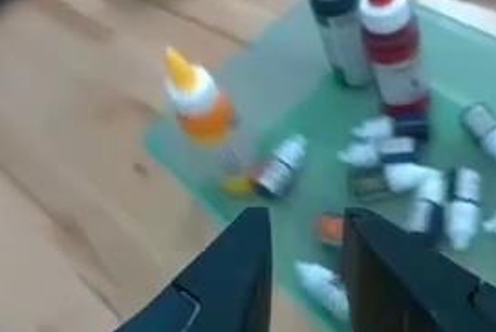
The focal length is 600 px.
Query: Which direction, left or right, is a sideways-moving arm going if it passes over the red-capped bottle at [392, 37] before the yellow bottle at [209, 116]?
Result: left
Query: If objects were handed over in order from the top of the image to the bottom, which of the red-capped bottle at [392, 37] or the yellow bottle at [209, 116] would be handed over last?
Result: the yellow bottle
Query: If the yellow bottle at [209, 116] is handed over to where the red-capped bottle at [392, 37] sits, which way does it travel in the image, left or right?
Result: right
